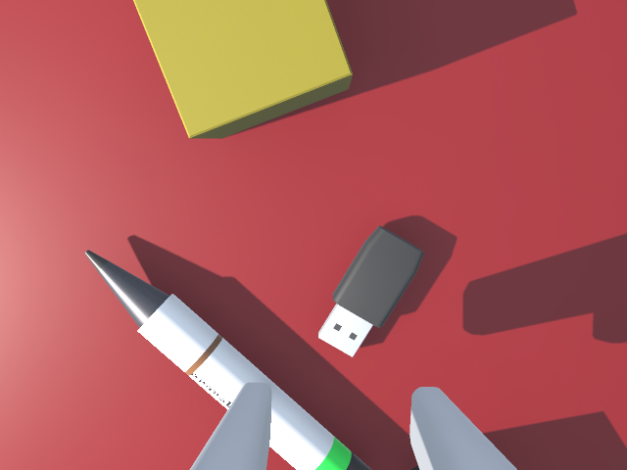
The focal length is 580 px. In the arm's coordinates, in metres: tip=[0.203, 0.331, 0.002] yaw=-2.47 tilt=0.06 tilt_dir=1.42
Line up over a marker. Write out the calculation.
Marker: pixel (222, 369)
Where the gripper would land: (339, 358)
Error right in the image: about -0.033 m
Error up in the image: about 0.000 m
Image right, in the arm's axes = (cos(yaw), sin(yaw)) = (cos(-2.47), sin(-2.47)) = (-0.783, -0.622)
Image up, in the arm's axes = (-sin(yaw), cos(yaw)) = (0.622, -0.783)
Move = error right * image right + error up * image up = -0.033 * (-0.783, -0.622) + 0.000 * (0.622, -0.783) = (0.026, 0.021) m
Goal = tip + move = (0.203, 0.331) + (0.026, 0.021) = (0.229, 0.352) m
Distance to move = sqrt(0.026^2 + 0.021^2) = 0.033 m
Lined up before the move (within 0.02 m)? 0.033 >= 0.02, so no
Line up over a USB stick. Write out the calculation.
USB stick: pixel (370, 289)
Where the gripper would land: (339, 358)
Error right in the image: about 0.008 m
Error up in the image: about 0.023 m
Image right, in the arm's axes = (cos(yaw), sin(yaw)) = (cos(-2.47), sin(-2.47)) = (-0.783, -0.622)
Image up, in the arm's axes = (-sin(yaw), cos(yaw)) = (0.622, -0.783)
Move = error right * image right + error up * image up = 0.008 * (-0.783, -0.622) + 0.023 * (0.622, -0.783) = (0.008, -0.023) m
Goal = tip + move = (0.203, 0.331) + (0.008, -0.023) = (0.211, 0.308) m
Distance to move = sqrt(0.008^2 + (-0.023)^2) = 0.024 m
Lined up before the move (within 0.02 m)? 0.024 >= 0.02, so no
